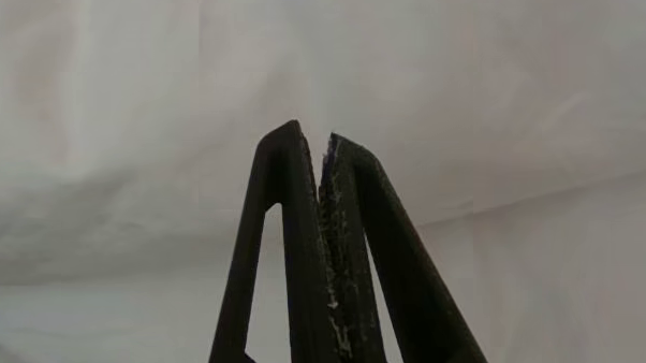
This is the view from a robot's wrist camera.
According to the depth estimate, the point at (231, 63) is 8.6 inches from the camera.
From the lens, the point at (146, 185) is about 8.5 inches away.
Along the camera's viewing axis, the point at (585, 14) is 8.2 inches out.
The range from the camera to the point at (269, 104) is 8.5 inches.
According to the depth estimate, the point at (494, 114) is 8.6 inches from the camera.
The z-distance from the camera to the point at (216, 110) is 8.5 inches.
